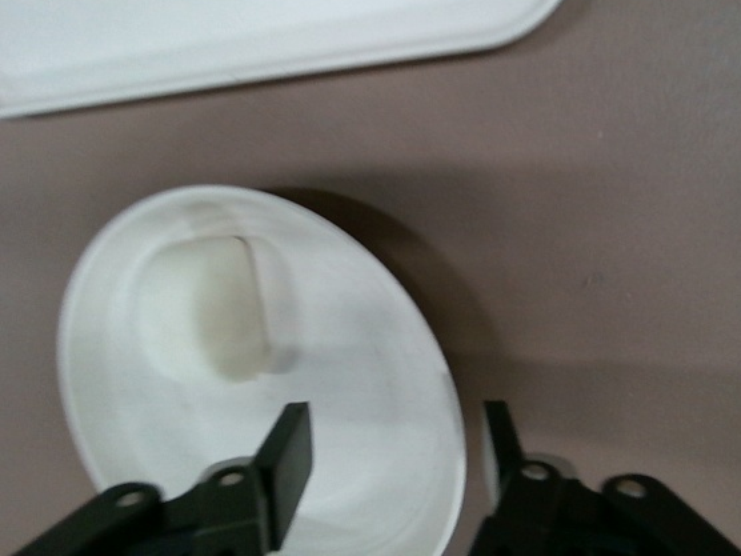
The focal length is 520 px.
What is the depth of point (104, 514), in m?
0.100
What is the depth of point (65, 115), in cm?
24.0
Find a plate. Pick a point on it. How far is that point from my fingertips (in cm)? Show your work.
Where the fingertips would meet: at (395, 426), depth ≈ 16.4 cm
Plate: at (356, 352), depth ≈ 20.4 cm
Forward = object depth - fingertip depth = 20.4 - 16.4 = 4.0 cm
Right of the fingertips ≈ -1.8 cm
Down from the fingertips ≈ -1.4 cm
Distance = sqrt(forward^2 + right^2 + down^2) = sqrt(4.0^2 + (-1.8)^2 + (-1.4)^2) = 4.6 cm
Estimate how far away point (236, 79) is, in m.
0.202
